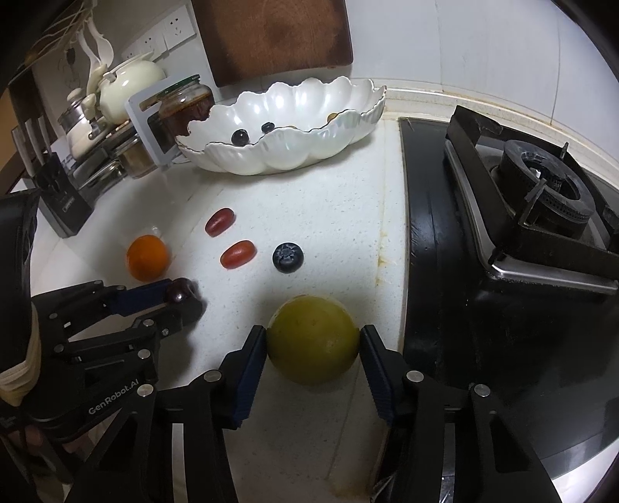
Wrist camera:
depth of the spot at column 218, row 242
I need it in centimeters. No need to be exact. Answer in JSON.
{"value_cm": 21}
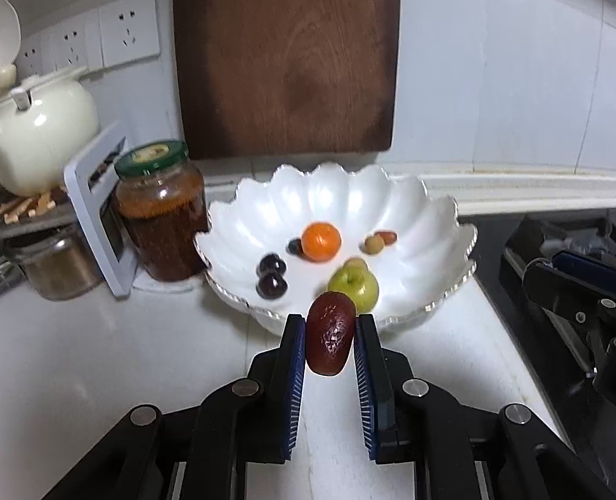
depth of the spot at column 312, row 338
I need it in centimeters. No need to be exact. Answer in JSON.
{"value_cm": 12}
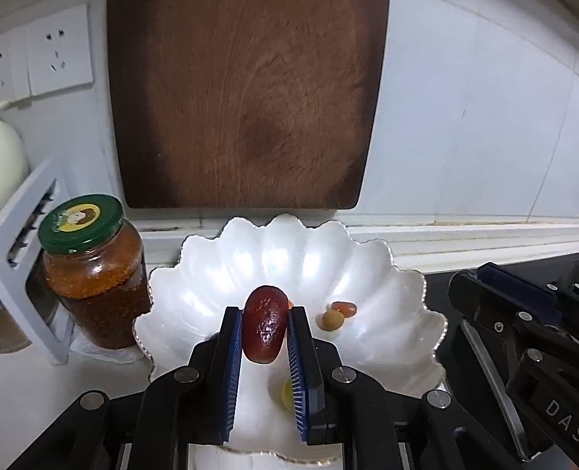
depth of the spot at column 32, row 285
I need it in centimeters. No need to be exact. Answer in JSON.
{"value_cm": 21}
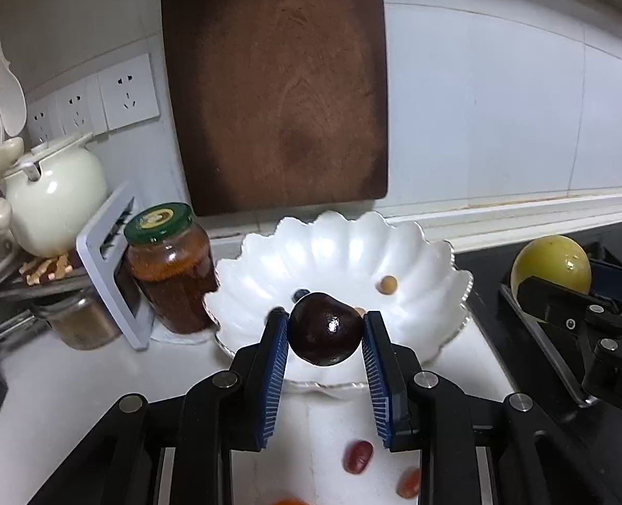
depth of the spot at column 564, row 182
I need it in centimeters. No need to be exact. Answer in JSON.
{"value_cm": 47}
